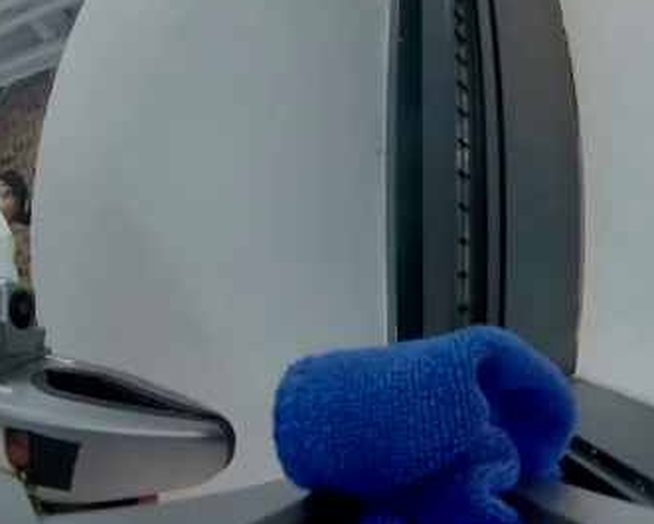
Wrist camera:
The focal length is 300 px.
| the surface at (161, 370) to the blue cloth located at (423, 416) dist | 21.8 centimetres |
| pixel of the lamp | lamp not found |
